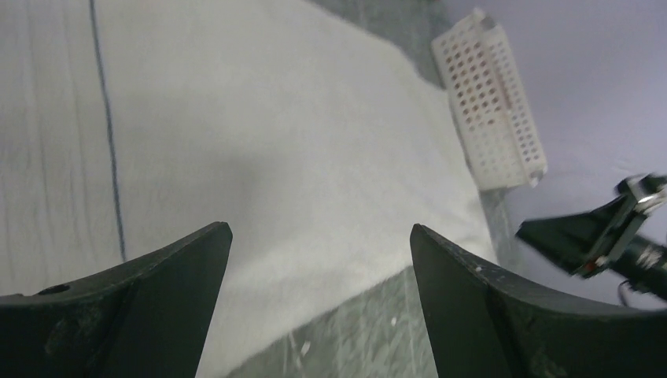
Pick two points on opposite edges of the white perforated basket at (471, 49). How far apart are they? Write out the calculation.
Real size ≈ 27.8 cm
Opposite edges: (462, 20), (515, 186)
Size in pixels = √((515 − 462)² + (186 − 20)²) = 174 px
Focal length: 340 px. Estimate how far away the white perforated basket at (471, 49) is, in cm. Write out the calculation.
Distance = focal length × real size / size in pixels = 340 × 27.8 / 174 = 54.3 cm
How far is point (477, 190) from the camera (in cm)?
57.4
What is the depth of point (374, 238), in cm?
32.5
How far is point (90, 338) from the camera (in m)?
0.065
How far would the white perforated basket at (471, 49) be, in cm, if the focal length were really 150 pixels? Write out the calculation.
Distance = focal length × real size / size in pixels = 150 × 27.8 / 174 = 24.0 cm
